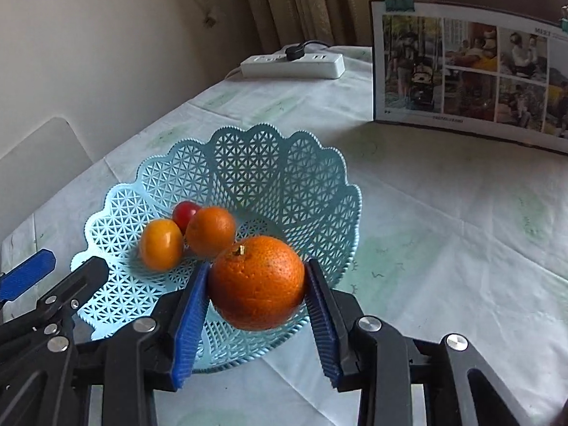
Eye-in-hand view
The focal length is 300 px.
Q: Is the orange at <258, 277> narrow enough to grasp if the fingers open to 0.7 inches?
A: no
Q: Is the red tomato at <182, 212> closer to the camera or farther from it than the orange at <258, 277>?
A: farther
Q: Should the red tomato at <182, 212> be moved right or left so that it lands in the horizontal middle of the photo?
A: right
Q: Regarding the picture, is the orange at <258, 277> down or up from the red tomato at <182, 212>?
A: down
